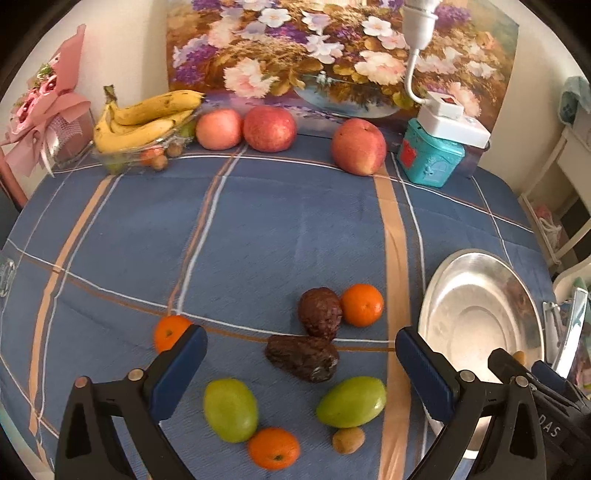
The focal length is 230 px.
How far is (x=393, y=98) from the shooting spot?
0.858ft

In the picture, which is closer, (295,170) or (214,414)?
(214,414)

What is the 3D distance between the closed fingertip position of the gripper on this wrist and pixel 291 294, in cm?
6.7

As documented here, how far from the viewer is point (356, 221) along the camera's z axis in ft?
0.784

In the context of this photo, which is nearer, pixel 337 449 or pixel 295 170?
pixel 337 449

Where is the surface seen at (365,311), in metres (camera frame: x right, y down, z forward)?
(0.052, 0.040, 0.170)

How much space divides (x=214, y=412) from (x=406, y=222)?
265 mm

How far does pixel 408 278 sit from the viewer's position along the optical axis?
212mm

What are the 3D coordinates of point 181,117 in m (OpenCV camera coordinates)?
(-0.175, -0.211, 0.255)

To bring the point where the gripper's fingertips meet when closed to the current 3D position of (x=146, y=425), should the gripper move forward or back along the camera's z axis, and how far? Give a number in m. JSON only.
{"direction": "back", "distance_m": 0.091}

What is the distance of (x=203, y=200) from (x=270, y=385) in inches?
8.16

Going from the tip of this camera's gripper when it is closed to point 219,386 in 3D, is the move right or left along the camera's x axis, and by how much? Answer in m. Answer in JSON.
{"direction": "left", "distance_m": 0.054}

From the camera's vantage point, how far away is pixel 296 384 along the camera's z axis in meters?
0.160

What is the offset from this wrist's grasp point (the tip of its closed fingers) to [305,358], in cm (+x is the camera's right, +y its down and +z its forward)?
(0.4, 3.2, 1.4)

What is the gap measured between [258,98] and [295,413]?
40.2cm

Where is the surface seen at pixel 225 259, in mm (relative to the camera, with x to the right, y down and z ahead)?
(-70, 0, 209)

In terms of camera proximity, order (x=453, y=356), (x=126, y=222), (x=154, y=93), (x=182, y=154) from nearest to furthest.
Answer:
(x=453, y=356), (x=126, y=222), (x=182, y=154), (x=154, y=93)

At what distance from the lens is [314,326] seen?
166 millimetres

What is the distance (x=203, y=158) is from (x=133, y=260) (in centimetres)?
17.1

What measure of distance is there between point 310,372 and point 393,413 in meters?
0.092

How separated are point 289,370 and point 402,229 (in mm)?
189

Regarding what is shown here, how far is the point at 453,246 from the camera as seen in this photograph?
0.235 meters

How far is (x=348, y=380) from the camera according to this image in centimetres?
14.6

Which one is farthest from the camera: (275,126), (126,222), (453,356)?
(275,126)

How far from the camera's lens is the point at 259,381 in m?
0.159

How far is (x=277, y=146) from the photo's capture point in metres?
0.282
